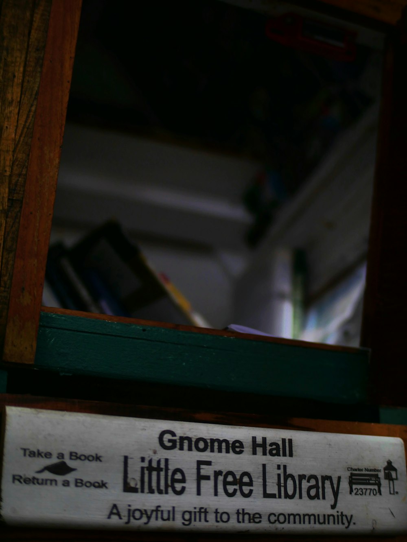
The red object at (312, 37) — real length? Answer: About 90 mm.
What's the distance from my viewpoint to the red object at (312, 37)? Answer: About 823 mm.
